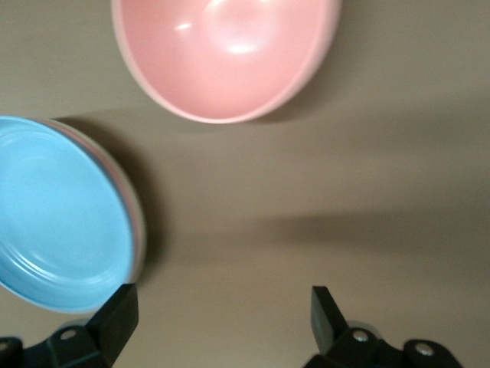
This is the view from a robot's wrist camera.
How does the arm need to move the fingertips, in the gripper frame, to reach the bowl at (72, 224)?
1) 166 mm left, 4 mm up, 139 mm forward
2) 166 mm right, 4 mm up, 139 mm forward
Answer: 1
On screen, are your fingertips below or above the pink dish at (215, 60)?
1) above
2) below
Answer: 2
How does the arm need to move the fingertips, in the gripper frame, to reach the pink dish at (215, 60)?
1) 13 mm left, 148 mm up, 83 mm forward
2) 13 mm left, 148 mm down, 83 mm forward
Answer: 1
